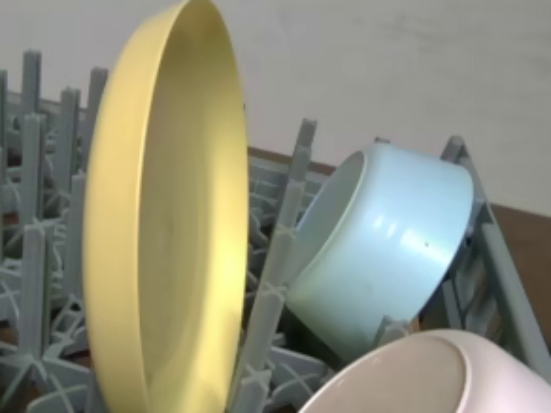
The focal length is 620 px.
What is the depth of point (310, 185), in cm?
50.6
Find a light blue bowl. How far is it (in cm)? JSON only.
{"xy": [382, 225], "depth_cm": 27.9}
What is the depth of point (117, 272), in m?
0.17
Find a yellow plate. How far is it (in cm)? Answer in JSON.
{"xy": [168, 200], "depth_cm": 27.2}
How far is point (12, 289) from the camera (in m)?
0.36
